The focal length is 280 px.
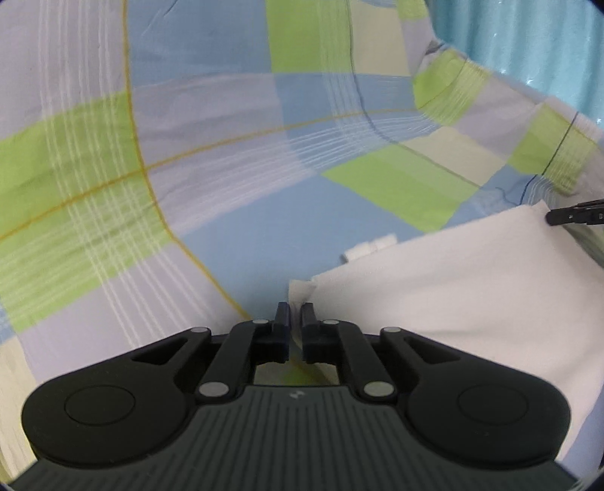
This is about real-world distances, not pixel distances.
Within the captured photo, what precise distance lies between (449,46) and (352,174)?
1.669 feet

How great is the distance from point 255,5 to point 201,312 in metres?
0.325

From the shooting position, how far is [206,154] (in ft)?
0.859

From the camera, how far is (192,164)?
0.254 metres

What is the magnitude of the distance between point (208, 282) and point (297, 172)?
0.582ft

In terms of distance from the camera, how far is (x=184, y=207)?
25.3cm

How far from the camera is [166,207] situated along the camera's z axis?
0.242 meters

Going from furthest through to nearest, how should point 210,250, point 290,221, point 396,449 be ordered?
point 290,221, point 210,250, point 396,449

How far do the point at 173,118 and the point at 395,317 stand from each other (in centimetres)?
24.9

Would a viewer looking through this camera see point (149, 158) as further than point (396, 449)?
Yes

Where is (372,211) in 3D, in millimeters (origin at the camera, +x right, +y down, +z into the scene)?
(76, -34, 279)

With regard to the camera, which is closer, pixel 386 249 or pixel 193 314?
pixel 193 314

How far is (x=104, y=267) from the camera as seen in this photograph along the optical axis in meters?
0.198

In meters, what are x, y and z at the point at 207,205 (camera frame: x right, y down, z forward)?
(-0.088, -0.039, 0.263)

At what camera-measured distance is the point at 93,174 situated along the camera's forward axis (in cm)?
18.6

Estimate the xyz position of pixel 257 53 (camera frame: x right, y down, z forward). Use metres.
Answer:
(-0.046, -0.218, 0.266)

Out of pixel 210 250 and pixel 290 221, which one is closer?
pixel 210 250

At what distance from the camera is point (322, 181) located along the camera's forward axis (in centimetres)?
31.4

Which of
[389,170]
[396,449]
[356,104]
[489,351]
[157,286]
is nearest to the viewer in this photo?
[396,449]

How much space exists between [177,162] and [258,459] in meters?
0.256

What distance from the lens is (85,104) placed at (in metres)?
0.159

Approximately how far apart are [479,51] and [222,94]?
0.752 metres

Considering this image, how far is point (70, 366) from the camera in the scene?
136mm
